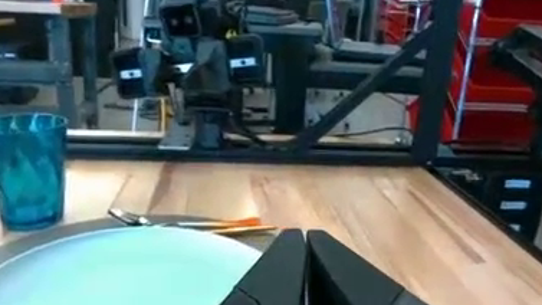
- depth to the point at (522, 228): 86 centimetres.
- depth to the point at (513, 287): 47 centimetres.
- the point at (321, 268) range from camera: 9 centimetres.
- d_depth(the point at (193, 108), the point at (249, 52)): 24 centimetres.
- the point at (463, 170) distance from viewpoint: 82 centimetres.
- d(the point at (193, 108), the point at (22, 245)): 38 centimetres.
- 3D distance between the point at (522, 228) and the point at (249, 52): 62 centimetres.
